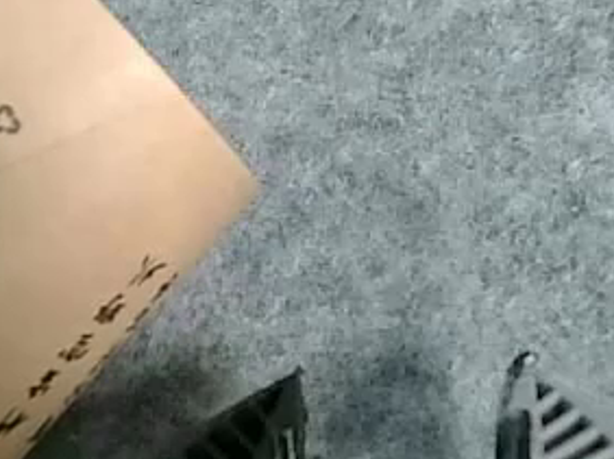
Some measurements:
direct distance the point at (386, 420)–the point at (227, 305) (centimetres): 3.2
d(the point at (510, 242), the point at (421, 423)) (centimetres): 3.0
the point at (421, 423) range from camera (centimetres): 14.4
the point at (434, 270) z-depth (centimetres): 14.9
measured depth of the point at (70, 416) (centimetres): 16.2
